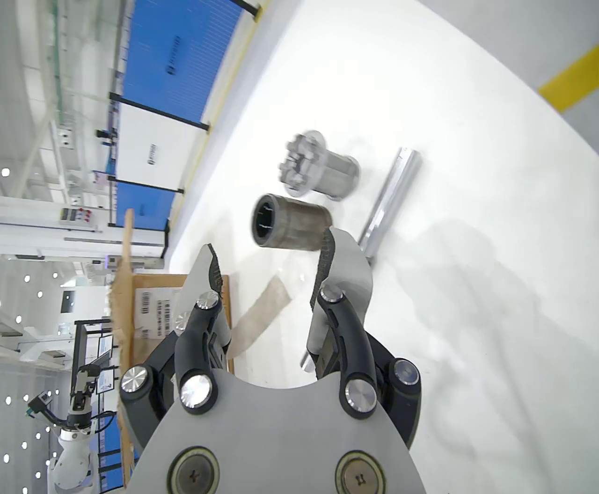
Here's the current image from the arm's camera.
[request] Is the separation between the spot at pixel column 296, row 177 and the camera under 4 inches? Answer yes or no.
[reply] No.
[request] Using depth, how far is the spot at pixel column 296, row 177 from the spot at pixel column 373, row 32? Tell me briefly.
[reply] About 6.7 inches.
[request] Quick one: depth of the spot at pixel column 373, row 32? Tell me briefly.
[reply] Somewhere near 8.0 inches.
[request] closer one? the spot at pixel column 273, row 308 / the spot at pixel column 141, row 222
Tell me briefly.
[reply] The spot at pixel column 273, row 308 is in front.
[request] Distance of the spot at pixel column 266, row 363 from the lens? Tell me briefly.
[reply] Looks like 12.3 inches.
[request] Range to the spot at pixel column 133, row 10? Tell me briefly.
[reply] Approximately 74.7 inches.
[request] Let me know the depth of the spot at pixel column 506, row 449. Tell me briefly.
[reply] Approximately 4.3 inches.
